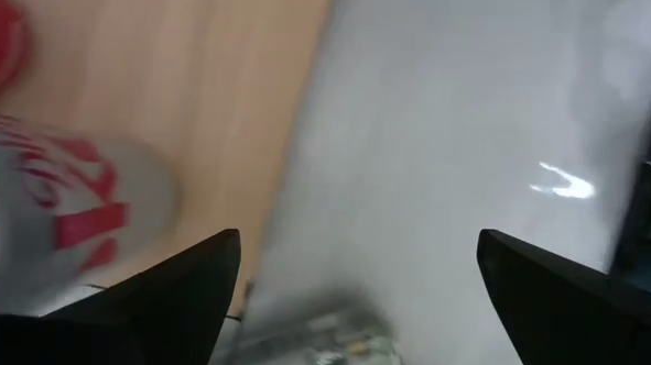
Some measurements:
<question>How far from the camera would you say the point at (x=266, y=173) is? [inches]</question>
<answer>8.1 inches</answer>
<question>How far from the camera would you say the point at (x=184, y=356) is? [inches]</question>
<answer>2.9 inches</answer>
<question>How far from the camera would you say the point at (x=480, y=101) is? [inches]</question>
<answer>10.6 inches</answer>
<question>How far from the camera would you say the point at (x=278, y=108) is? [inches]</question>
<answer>8.1 inches</answer>
